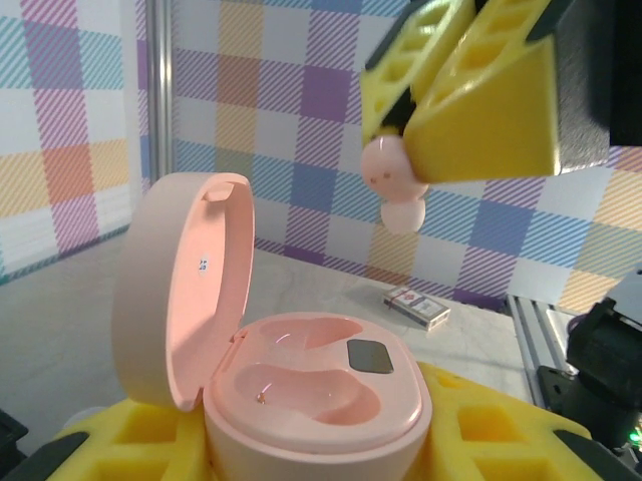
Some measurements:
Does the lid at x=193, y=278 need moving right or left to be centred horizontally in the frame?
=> Right.
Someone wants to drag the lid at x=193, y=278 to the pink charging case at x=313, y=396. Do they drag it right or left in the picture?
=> Right.
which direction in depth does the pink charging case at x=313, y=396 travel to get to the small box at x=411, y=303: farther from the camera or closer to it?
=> Farther.
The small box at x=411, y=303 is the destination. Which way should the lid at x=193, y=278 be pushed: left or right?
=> Right.
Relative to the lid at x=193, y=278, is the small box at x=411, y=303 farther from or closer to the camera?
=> Farther.
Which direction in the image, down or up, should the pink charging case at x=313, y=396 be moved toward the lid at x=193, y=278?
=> Up.
